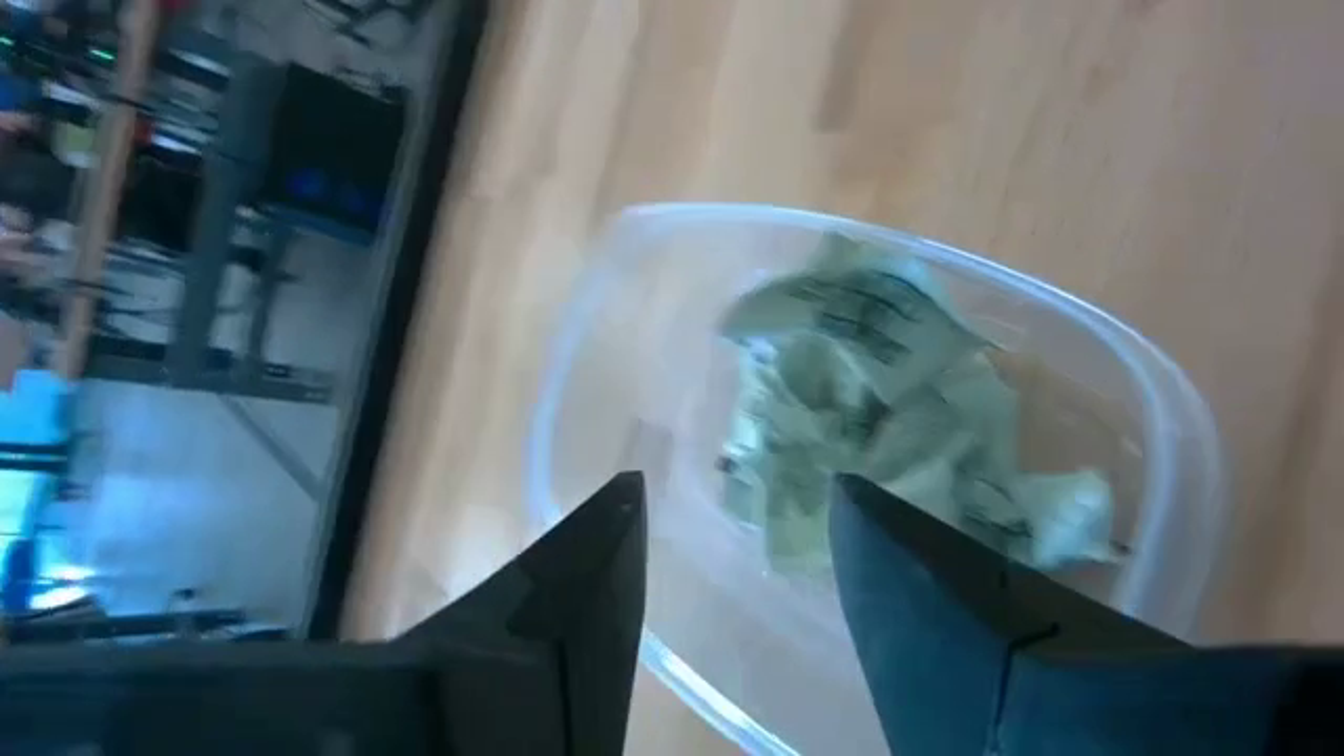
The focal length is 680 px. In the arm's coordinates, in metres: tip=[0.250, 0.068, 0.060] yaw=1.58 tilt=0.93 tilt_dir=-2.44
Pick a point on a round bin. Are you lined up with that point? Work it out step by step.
Round bin: at (748, 649)
Spot straight below the gripper: (903, 533)
Error right in the image: about -0.047 m
Error up in the image: about -0.027 m
Image right, in the arm's axes = (cos(yaw), sin(yaw)) = (cos(1.58), sin(1.58)) = (-0.009, 1.000)
Image up, in the arm's axes = (-sin(yaw), cos(yaw)) = (-1.000, -0.009)
Move = error right * image right + error up * image up = -0.047 * (-0.009, 1.000) + (-0.027) * (-1.000, -0.009) = (0.027, -0.047) m
Goal = tip + move = (0.250, 0.068) + (0.027, -0.047) = (0.277, 0.021) m
Distance to move = sqrt(0.027^2 + (-0.047)^2) = 0.054 m
Lined up (within 0.02 m)? 0.054 >= 0.02, so no
